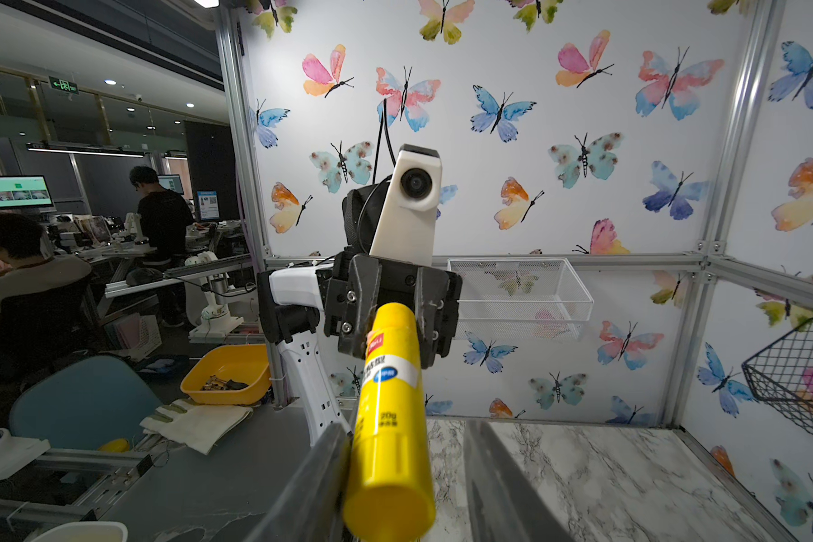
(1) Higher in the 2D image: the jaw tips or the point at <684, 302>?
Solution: the point at <684, 302>
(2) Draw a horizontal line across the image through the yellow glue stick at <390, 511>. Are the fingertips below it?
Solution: no
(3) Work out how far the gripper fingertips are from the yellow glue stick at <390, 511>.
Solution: 2.1 cm
